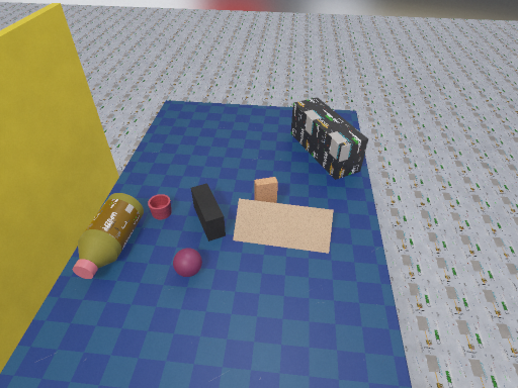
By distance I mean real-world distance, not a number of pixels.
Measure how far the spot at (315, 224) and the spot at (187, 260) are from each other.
212 mm
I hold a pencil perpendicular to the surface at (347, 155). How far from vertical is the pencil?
90 degrees
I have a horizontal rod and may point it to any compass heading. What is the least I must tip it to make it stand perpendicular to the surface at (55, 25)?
0 degrees
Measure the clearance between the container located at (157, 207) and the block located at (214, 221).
38 mm
